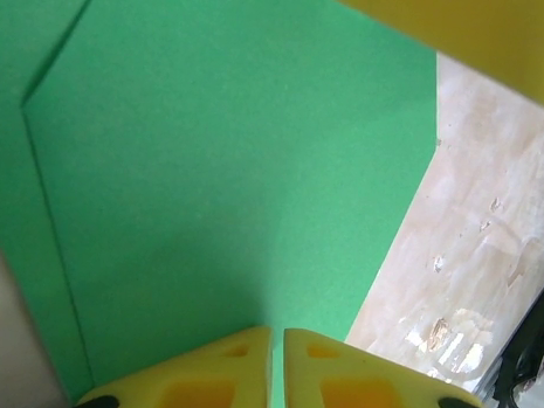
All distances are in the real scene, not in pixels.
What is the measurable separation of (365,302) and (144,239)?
79 mm

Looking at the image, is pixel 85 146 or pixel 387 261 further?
pixel 387 261

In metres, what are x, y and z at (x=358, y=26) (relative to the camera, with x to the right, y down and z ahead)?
(0.016, -0.033, 0.084)

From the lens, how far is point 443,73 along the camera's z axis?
0.382 feet

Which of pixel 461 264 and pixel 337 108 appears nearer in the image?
pixel 337 108

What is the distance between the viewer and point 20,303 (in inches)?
2.28

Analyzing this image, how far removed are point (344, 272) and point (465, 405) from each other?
0.052m

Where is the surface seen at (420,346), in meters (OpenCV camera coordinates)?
(0.057, 0.054, 0.177)

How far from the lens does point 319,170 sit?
0.091 meters

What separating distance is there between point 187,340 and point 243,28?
2.07 inches

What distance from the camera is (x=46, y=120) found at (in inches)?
2.02

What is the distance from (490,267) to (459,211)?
0.072m

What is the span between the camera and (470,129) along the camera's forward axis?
0.464 feet

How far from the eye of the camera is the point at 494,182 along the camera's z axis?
0.577 feet

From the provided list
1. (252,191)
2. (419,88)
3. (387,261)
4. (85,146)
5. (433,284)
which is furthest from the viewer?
(433,284)

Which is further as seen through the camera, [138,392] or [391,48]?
[391,48]

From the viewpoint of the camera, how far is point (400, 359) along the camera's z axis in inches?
6.52

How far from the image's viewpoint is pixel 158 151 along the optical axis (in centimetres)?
6.3

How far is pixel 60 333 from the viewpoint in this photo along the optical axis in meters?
0.063

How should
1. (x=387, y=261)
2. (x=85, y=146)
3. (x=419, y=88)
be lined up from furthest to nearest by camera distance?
(x=387, y=261) → (x=419, y=88) → (x=85, y=146)

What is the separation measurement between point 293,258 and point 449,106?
66 mm

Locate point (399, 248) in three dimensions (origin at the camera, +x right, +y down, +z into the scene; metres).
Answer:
(0.037, 0.013, 0.132)

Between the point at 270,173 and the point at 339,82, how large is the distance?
0.022 m
